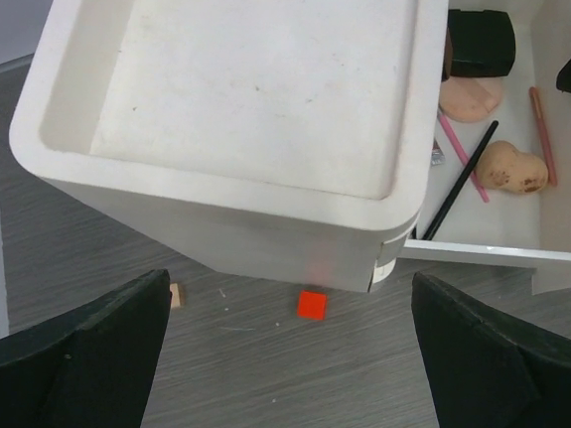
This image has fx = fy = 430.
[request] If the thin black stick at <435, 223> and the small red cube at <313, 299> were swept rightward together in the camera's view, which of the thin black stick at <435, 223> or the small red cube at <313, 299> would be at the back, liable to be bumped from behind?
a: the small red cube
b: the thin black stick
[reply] a: the small red cube
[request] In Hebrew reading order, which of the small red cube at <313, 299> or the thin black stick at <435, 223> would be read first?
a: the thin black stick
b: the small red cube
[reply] a: the thin black stick
